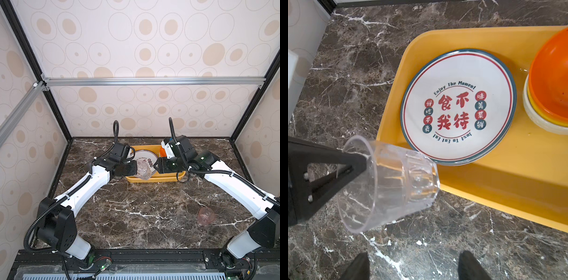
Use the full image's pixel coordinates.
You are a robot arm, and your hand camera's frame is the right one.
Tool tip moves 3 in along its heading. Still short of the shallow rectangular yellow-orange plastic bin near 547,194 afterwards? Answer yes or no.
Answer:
yes
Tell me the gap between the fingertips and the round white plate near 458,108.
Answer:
Around 10.9 in, I'd say.
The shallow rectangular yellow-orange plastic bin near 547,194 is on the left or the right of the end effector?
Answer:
For the shallow rectangular yellow-orange plastic bin near 547,194, it's right.
